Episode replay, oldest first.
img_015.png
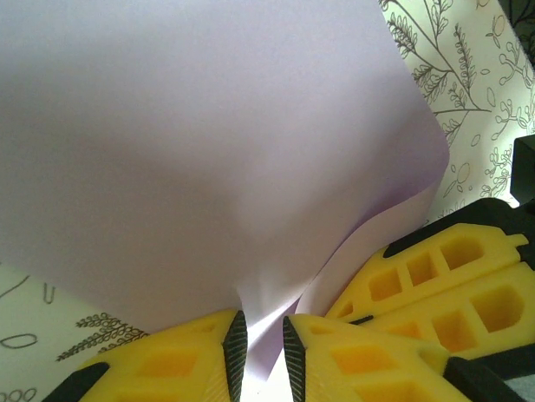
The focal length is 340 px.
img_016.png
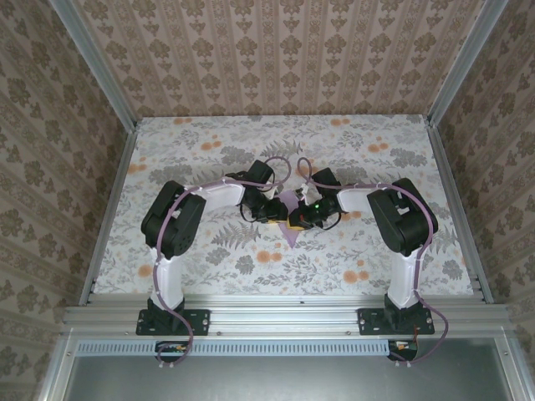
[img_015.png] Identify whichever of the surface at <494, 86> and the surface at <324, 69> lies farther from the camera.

The surface at <494, 86>

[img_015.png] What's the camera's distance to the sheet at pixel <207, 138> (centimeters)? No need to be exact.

7 cm

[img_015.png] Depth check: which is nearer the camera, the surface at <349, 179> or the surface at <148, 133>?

The surface at <148, 133>

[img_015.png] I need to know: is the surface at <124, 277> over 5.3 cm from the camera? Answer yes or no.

Yes

